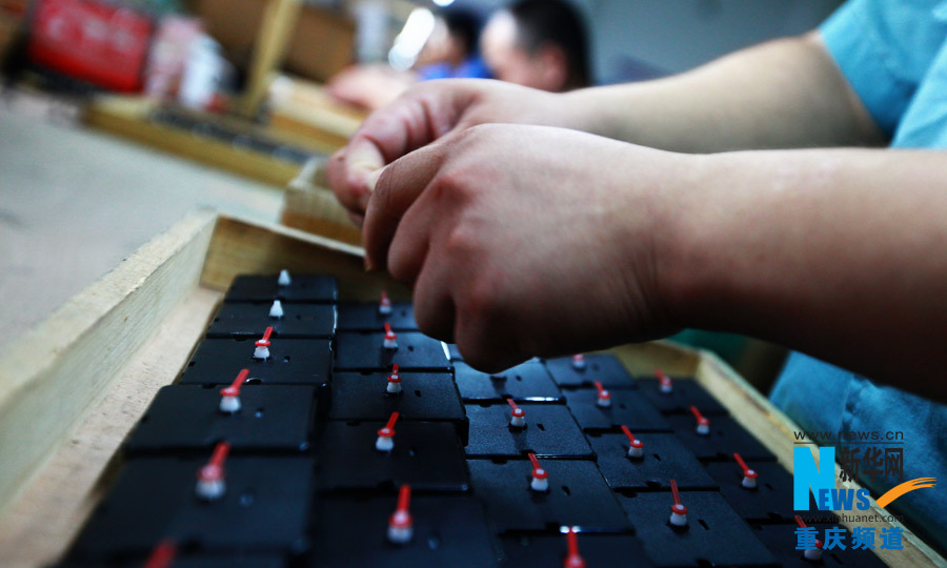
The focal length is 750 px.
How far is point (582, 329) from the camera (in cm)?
20.8
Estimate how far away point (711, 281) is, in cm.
19.8
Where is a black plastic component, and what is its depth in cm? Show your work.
Location: (198, 521)
Opposite edges: (88, 521), (309, 498)
Size in the image = √((309 − 88)² + (521 − 498)²) = 222 px
Actual size ≈ 5.6 cm
Distance = focal length × actual size ÷ size in the image = 750 × 5.6 ÷ 222 = 18.9 cm
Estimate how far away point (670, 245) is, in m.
0.201
